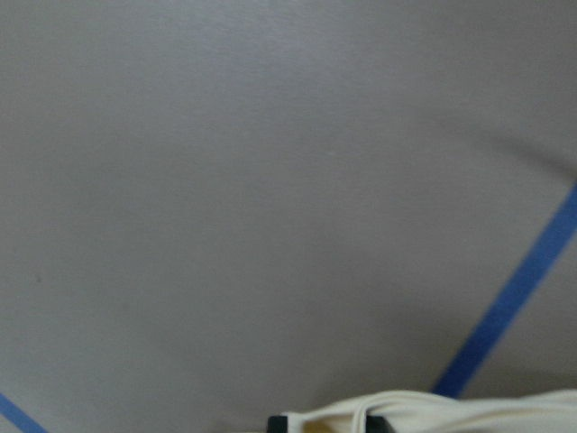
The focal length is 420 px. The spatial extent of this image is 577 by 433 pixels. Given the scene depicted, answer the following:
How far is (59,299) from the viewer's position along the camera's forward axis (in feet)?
0.711

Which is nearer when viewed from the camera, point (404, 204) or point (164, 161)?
point (404, 204)

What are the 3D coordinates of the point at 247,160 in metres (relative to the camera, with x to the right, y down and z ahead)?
(-0.019, -0.025, 0.188)

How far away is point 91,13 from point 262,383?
0.195 meters

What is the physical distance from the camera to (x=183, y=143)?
19.5cm

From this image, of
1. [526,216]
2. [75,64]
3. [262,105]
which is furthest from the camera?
[75,64]

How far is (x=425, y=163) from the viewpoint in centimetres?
17.1

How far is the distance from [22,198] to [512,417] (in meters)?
0.249

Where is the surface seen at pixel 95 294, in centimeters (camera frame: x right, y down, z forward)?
(-9.9, 4.0, 21.1)

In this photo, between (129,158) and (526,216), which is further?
(129,158)

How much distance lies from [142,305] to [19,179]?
0.095 m

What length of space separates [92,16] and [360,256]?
0.172 metres

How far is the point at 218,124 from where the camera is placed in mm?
190

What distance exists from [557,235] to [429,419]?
8.7cm

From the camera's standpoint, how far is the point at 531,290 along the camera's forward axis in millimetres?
164

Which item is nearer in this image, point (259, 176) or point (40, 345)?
point (259, 176)

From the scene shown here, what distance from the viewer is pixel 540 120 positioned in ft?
0.528

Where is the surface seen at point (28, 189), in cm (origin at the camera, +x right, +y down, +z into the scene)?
(-13.7, -1.3, 21.7)

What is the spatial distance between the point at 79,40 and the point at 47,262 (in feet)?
0.374

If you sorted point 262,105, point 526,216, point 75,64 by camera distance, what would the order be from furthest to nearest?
point 75,64 → point 262,105 → point 526,216

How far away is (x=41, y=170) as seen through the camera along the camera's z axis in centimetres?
21.5

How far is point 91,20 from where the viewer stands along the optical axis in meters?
0.203

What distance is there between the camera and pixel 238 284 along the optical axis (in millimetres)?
192
